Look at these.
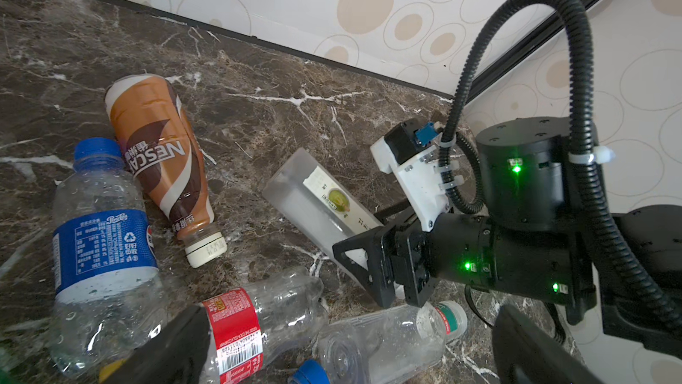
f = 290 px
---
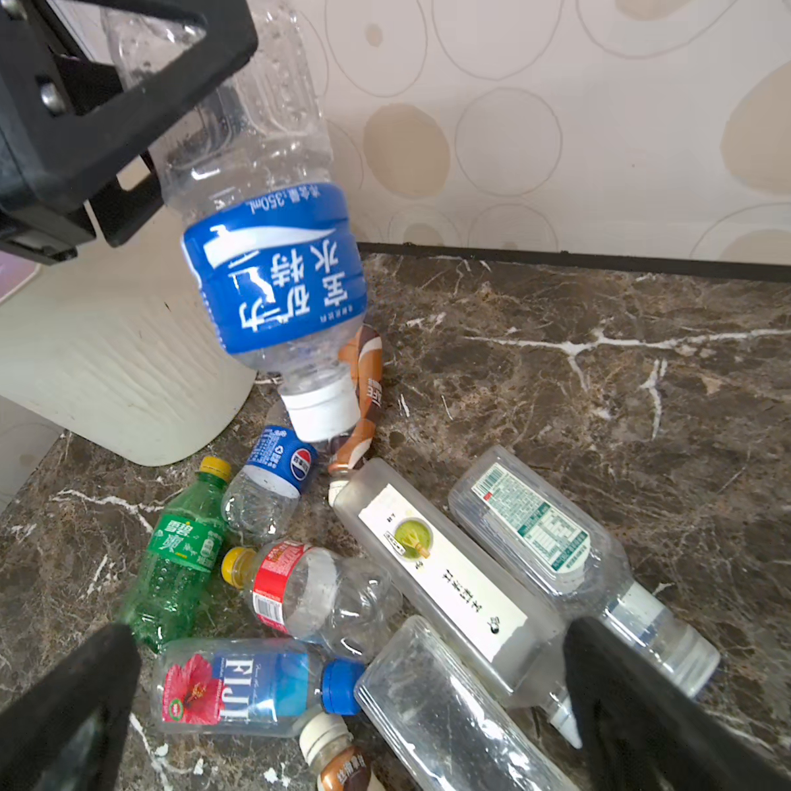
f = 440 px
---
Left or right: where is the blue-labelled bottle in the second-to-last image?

left

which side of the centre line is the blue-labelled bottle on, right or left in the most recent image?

left

